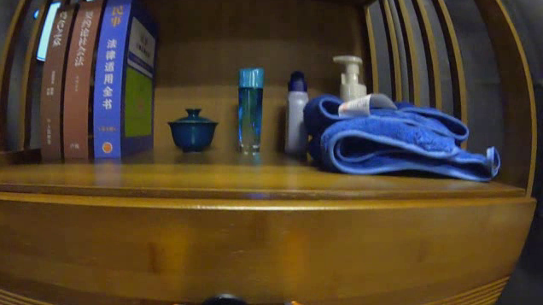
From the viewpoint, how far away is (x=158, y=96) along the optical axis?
1.526 feet

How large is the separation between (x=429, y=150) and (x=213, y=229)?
189mm

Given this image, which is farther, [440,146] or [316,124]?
[316,124]

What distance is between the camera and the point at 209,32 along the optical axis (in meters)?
0.476

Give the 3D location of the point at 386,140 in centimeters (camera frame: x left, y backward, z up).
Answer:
(-9.2, -21.2, 1.3)

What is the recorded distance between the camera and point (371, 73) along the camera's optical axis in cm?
50.3

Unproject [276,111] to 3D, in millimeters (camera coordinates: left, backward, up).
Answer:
(-10, -496, 84)

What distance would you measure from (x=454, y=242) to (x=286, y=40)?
47.6cm

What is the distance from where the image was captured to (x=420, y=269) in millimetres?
138

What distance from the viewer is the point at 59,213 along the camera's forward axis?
4.26 inches

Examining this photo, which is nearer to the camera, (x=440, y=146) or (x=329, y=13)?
(x=440, y=146)

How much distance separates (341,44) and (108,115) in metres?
0.444

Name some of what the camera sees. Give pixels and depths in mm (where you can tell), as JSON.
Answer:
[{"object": "counter", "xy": [229, 182]}, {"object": "folded blue towel", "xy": [399, 142], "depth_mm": 212}, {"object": "white bottle", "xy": [294, 115], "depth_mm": 398}, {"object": "blue bottle", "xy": [250, 109], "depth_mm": 403}, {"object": "pump dispenser", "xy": [350, 78], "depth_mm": 430}, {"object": "small lidded cup", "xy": [193, 131], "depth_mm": 375}]

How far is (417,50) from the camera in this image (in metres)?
0.367

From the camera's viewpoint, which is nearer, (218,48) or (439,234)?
(439,234)

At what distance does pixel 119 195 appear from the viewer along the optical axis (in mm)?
125

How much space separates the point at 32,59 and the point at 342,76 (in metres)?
0.462

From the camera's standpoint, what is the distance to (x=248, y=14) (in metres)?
0.487
